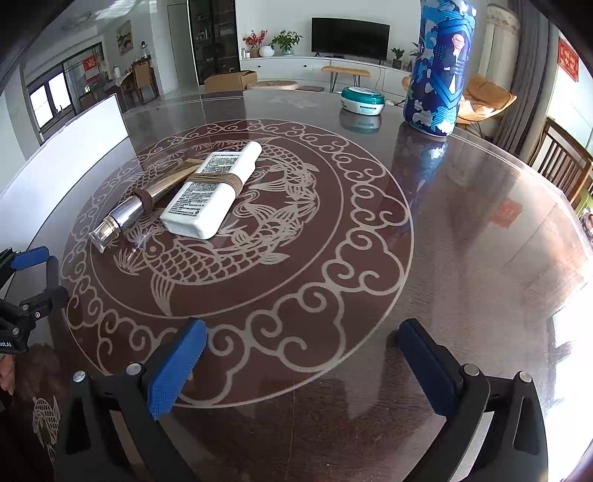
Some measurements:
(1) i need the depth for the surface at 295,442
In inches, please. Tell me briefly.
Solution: 3.1 in or so.
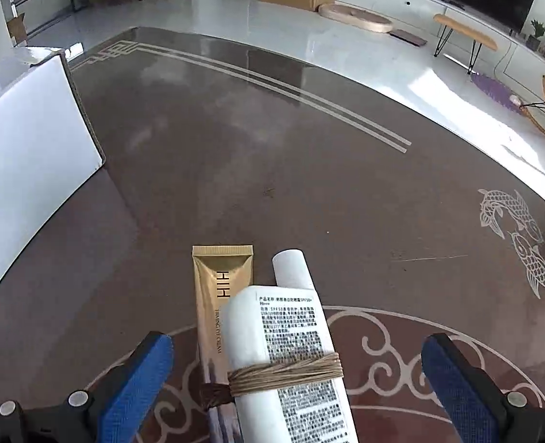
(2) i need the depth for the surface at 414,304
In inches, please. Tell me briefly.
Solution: 5.7 in or so.
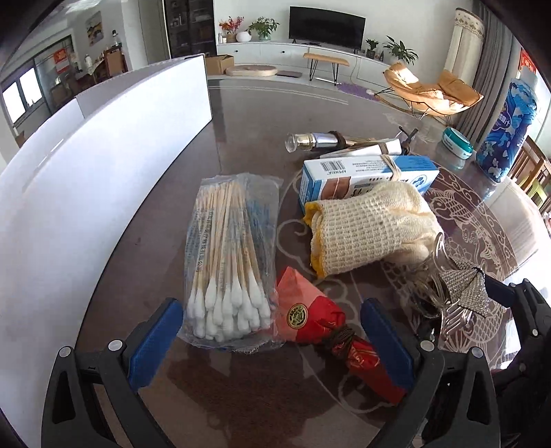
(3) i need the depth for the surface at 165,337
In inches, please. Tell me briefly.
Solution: 3.4 in or so.
